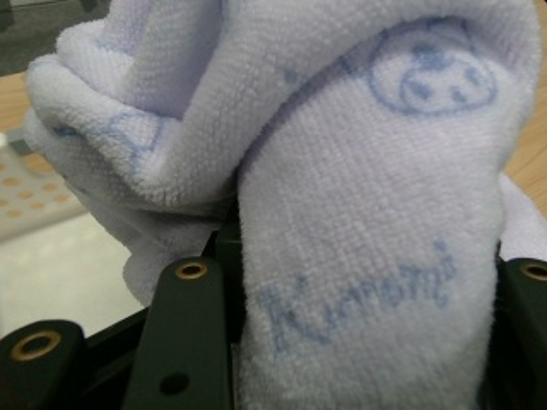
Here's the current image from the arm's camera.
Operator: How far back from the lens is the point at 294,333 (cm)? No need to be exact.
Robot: Along the camera's viewing axis, the point at 294,333 is 7 centimetres out.
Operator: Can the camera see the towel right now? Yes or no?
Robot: yes
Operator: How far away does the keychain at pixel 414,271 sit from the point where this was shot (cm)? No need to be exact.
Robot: This image doesn't seem to have a keychain in it.
